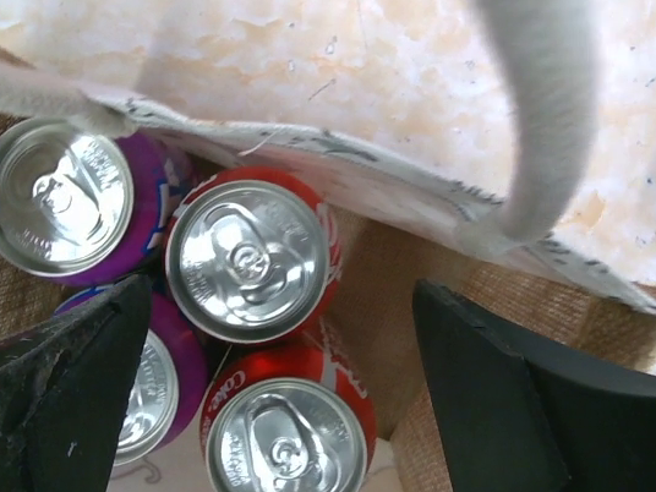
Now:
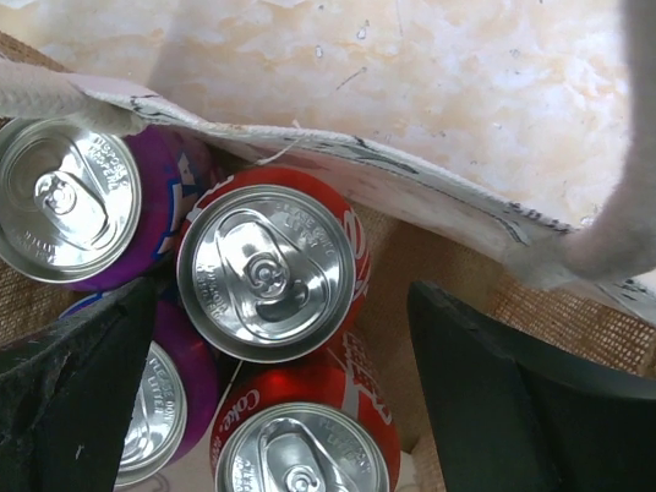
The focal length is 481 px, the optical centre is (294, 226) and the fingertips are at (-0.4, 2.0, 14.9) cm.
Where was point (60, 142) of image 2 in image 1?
[56, 147]
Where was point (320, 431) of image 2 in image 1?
[301, 404]
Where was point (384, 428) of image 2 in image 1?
[360, 402]
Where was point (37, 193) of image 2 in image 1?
[35, 194]
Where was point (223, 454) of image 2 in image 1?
[212, 431]
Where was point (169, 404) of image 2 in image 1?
[161, 386]
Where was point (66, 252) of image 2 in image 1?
[62, 248]
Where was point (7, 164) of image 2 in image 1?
[6, 168]
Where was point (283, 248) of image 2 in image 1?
[263, 237]
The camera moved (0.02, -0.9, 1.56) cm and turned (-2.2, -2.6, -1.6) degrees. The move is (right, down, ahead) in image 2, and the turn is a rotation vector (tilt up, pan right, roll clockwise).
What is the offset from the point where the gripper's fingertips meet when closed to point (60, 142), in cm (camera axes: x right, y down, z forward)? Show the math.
In image 1: (56, 147)
Lens distortion: small
With the camera's turn undone = (56, 147) rotated by (2.2, 2.6, 1.6) degrees = (83, 124)
Shift in x = 83 − 60 = 23 px
Pixels from centre = 83 − 294 = -211 px
Depth = (focal length × move right − pixels from centre × move ahead) ÷ shift = (481 × 0.02 − (-211) × 1.56) ÷ 23 = (9.62 − (-329.16)) ÷ 23 = 338.78 ÷ 23 = 14.7 cm
Right of the camera = (x − centre x) × depth ÷ focal length = (60 − 294) × 14.7 ÷ 481 = -7.2 cm
Down from the camera = (y − centre y) × depth ÷ focal length = (142 − 226) × 14.7 ÷ 481 = -2.6 cm
Offset = (right, down, depth) − fingertips = (-7.2, -2.6, 14.7) − (-0.4, 2.0, 14.9) = (-6.8, -4.6, -0.2) cm
Between the fingers? no
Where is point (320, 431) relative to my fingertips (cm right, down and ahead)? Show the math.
In image 1: (301, 404)
Lens distortion: small
With the camera's turn undone = (301, 404) rotated by (2.2, 2.6, 1.6) degrees = (318, 384)
Shift in y = 384 − 431 = -47 px
Pixels from centre = 384 − 226 = 158 px
Depth = (focal length × move down − pixels from centre × move ahead) ÷ shift = (481 × (-0.9) − 158 × 1.56) ÷ (-47) = (-432.9 − 246.48) ÷ (-47) = -679.38 ÷ (-47) = 14.5 cm
Right of the camera = (x − centre x) × depth ÷ focal length = (320 − 294) × 14.5 ÷ 481 = 0.8 cm
Down from the camera = (y − centre y) × depth ÷ focal length = (431 − 226) × 14.5 ÷ 481 = 6.2 cm
Offset = (right, down, depth) − fingertips = (0.8, 6.2, 14.5) − (-0.4, 2.0, 14.9) = (1.2, 4.2, -0.4) cm
Between the fingers? no
